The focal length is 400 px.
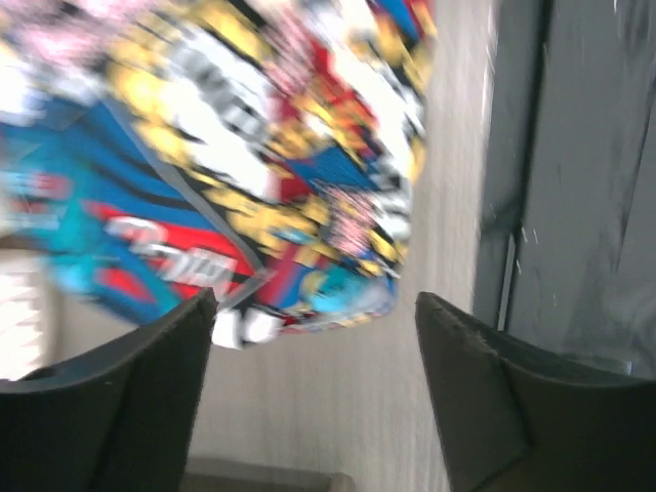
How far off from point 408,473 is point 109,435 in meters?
0.320

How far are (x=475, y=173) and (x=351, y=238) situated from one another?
100 mm

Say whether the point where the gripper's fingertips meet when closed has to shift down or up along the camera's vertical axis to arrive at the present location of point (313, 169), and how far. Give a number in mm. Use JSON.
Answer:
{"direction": "up", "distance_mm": 63}

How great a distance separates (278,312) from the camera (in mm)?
268

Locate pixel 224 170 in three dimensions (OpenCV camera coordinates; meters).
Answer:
(-0.069, -0.052, 0.268)

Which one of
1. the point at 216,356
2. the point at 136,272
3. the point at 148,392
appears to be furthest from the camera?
the point at 216,356

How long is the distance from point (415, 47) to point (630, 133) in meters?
0.137

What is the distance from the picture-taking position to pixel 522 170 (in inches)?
10.36

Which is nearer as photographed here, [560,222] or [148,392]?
[148,392]

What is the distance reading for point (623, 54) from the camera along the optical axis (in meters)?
0.226

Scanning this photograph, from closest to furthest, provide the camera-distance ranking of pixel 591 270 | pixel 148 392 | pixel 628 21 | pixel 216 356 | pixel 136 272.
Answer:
1. pixel 148 392
2. pixel 628 21
3. pixel 591 270
4. pixel 136 272
5. pixel 216 356

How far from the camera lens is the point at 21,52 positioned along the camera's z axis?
0.236 meters

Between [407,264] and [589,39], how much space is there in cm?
17.2

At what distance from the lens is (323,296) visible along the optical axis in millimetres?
269

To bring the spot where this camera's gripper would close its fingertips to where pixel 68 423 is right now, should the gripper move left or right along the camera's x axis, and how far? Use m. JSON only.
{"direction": "left", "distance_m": 0.036}

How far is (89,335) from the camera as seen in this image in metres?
0.356

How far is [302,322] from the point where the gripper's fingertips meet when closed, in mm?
136

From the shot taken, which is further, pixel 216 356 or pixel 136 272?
pixel 216 356

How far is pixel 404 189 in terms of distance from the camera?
0.250m

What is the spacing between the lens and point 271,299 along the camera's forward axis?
0.267 m

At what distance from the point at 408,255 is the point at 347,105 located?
4.34 inches

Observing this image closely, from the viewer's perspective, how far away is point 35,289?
32.2cm

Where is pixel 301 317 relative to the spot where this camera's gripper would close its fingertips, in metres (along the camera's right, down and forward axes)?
(-0.015, 0.029, 0.128)

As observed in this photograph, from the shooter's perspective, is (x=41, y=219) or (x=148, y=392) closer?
(x=148, y=392)

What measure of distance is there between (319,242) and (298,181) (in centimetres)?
4.3

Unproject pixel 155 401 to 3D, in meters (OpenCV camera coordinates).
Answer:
(-0.040, 0.035, 0.092)

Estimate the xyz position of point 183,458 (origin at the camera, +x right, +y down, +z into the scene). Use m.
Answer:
(-0.041, 0.060, 0.113)
